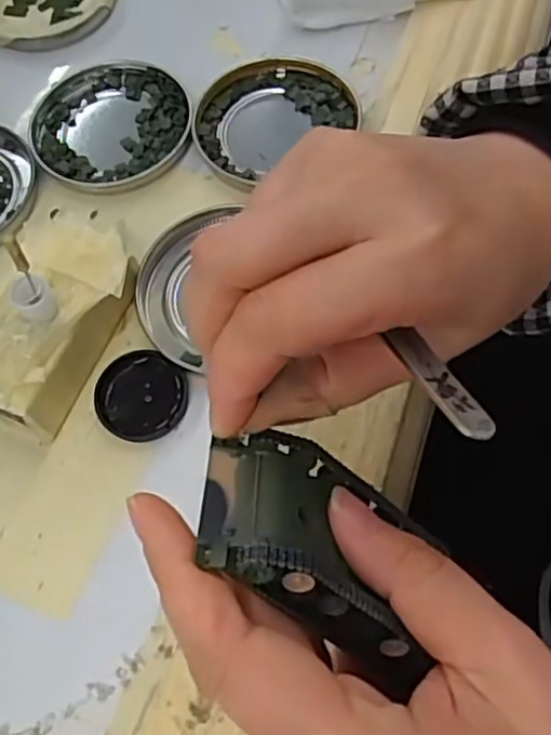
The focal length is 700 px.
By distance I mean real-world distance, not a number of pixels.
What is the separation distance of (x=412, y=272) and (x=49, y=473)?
6.80 inches

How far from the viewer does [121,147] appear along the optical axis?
331mm

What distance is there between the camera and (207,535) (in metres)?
0.182

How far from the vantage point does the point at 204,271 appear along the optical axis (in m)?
0.171

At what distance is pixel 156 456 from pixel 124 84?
19.8 cm

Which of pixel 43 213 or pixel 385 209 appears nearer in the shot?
pixel 385 209

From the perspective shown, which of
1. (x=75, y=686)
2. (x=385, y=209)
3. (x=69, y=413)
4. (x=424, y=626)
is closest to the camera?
(x=385, y=209)

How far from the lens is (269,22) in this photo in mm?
363

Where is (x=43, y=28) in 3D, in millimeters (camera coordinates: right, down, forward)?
(-130, -190, 367)

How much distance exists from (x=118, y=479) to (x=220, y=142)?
16.4 centimetres

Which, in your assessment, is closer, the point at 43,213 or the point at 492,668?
the point at 492,668

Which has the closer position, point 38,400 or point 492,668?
point 492,668

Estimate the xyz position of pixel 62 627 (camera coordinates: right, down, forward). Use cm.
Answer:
(-7.4, 8.7, 25.3)

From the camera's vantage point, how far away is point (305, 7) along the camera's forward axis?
1.129 feet

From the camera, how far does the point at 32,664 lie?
24.9 centimetres

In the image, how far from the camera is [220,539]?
7.09 inches

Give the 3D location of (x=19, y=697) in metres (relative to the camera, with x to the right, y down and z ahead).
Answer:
(-0.085, 0.107, 0.246)

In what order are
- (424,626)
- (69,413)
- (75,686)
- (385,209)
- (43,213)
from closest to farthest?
(385,209) < (424,626) < (75,686) < (69,413) < (43,213)

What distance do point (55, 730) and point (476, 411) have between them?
175 millimetres

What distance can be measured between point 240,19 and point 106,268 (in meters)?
0.192

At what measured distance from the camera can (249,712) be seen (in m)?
0.163

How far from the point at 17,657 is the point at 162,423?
0.299 feet

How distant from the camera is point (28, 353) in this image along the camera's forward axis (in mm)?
255
